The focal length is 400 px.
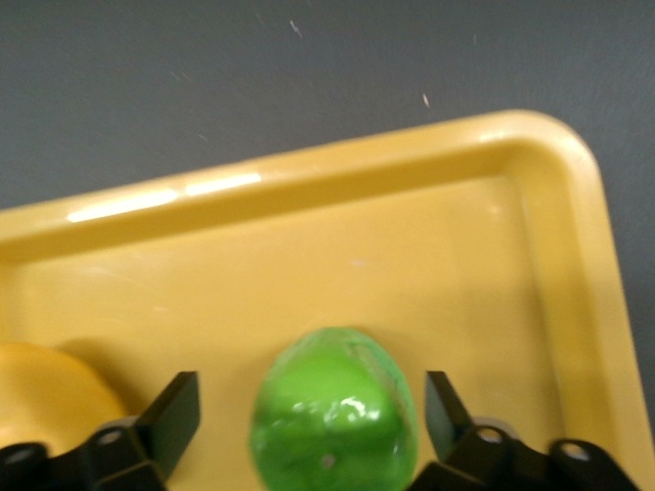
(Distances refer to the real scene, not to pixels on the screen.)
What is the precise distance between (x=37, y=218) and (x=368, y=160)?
0.163 meters

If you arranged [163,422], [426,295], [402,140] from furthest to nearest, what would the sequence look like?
[426,295]
[402,140]
[163,422]

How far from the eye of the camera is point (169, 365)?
0.690 feet

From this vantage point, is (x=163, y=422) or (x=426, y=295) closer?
(x=163, y=422)

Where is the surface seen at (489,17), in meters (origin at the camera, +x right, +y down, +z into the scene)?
(0.083, -0.119, 0.204)

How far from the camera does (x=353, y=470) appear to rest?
13.0 cm

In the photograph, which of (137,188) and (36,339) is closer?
(137,188)

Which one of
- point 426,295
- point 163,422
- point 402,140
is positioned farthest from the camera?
point 426,295

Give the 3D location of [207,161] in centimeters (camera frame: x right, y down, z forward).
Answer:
(-6.6, -4.6, 21.2)

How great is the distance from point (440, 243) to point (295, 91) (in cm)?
11.1

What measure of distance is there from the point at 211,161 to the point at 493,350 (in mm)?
177

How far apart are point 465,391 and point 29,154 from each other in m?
0.268

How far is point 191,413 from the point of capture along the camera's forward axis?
143 mm

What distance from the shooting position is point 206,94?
0.213 metres

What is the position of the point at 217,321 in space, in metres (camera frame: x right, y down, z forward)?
(-0.060, 0.040, 0.209)

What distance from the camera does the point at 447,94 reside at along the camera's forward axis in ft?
0.672

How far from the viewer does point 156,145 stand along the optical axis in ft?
0.703

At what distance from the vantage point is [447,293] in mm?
202

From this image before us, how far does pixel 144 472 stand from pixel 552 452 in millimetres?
96

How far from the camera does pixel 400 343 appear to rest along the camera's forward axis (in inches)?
8.01

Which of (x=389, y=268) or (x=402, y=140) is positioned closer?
(x=402, y=140)

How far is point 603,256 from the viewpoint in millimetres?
177

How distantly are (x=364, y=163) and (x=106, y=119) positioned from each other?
0.146 metres
